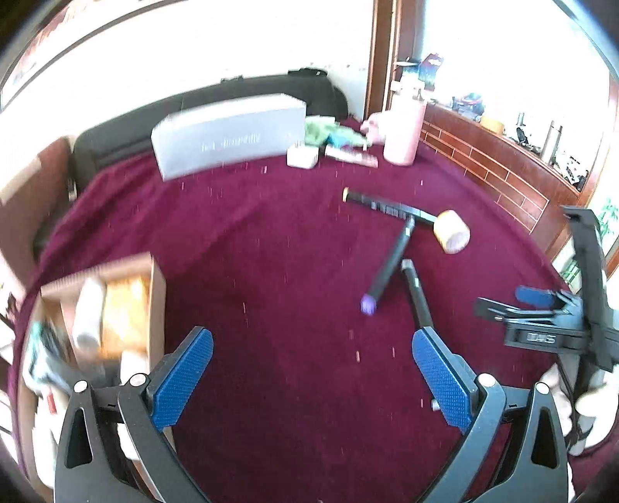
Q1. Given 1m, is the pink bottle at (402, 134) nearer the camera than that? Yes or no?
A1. Yes.

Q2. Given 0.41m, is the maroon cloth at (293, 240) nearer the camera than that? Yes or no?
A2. Yes.

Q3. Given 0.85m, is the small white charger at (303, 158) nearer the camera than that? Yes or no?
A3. Yes.

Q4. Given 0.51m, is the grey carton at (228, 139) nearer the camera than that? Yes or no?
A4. Yes.

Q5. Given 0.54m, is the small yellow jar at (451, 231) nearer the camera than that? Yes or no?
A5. Yes.

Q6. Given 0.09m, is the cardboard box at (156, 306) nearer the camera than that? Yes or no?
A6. No.

